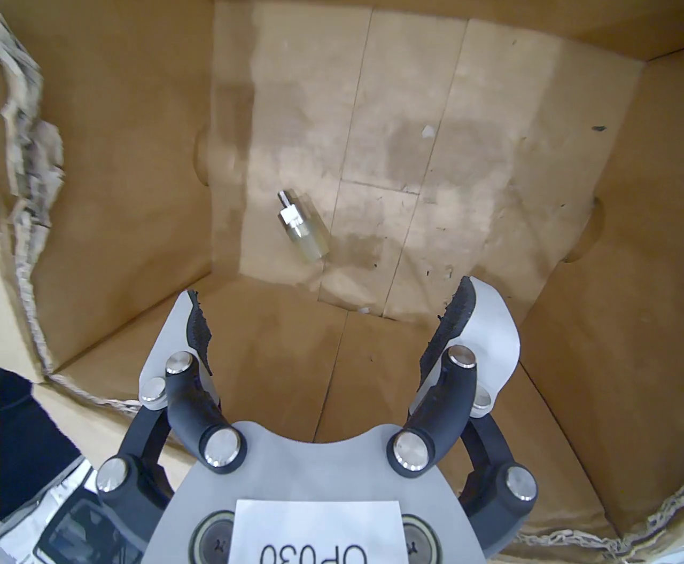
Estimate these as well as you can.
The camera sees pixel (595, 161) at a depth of 559 mm.
